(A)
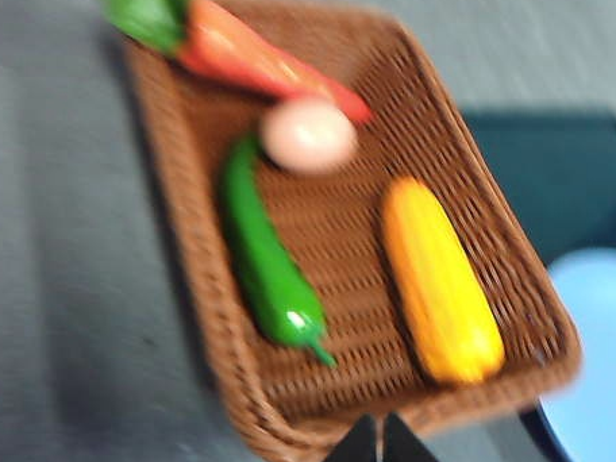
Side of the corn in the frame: right.
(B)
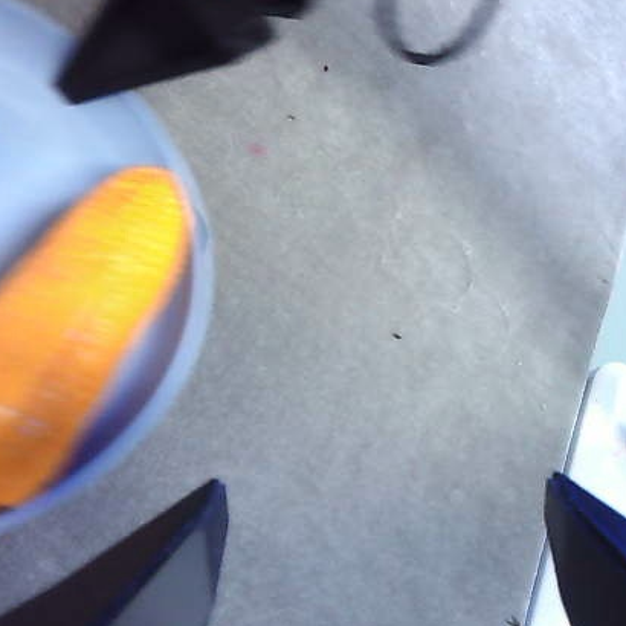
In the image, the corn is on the left.
